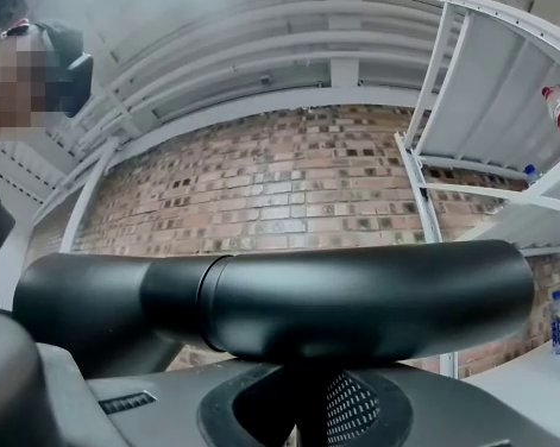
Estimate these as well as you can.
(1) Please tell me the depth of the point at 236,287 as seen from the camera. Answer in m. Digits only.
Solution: 0.086
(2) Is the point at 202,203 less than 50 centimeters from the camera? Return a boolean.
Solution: False
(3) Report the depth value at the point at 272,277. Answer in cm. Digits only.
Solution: 8.3
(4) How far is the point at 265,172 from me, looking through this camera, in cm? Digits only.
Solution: 84.9
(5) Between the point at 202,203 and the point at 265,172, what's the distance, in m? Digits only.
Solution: 0.336
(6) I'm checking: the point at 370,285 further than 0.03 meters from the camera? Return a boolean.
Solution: True
